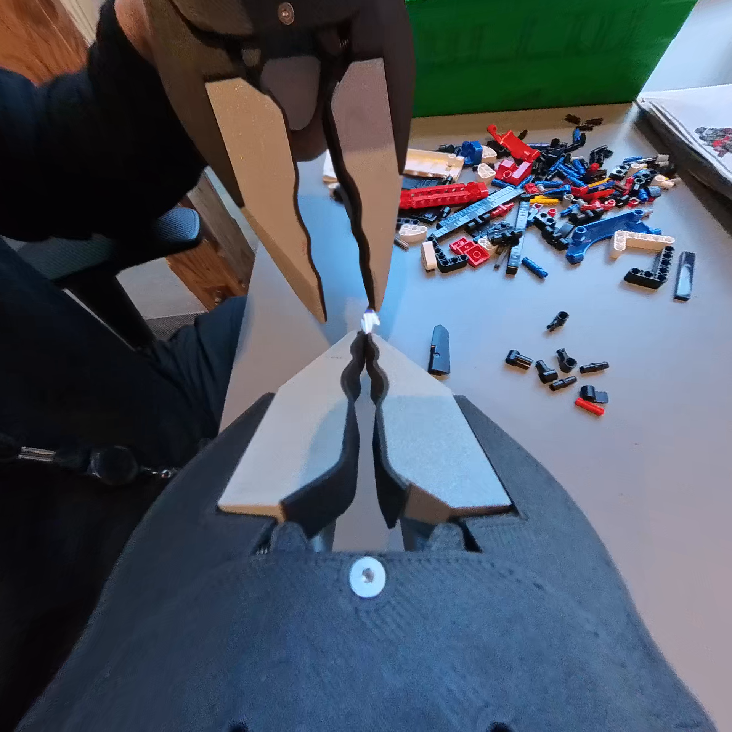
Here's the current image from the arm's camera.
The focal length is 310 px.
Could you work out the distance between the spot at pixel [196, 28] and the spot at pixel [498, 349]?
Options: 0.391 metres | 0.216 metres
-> 0.216 metres
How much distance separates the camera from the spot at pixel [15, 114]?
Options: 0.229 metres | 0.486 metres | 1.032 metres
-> 0.229 metres
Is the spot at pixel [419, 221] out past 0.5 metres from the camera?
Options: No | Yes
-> No
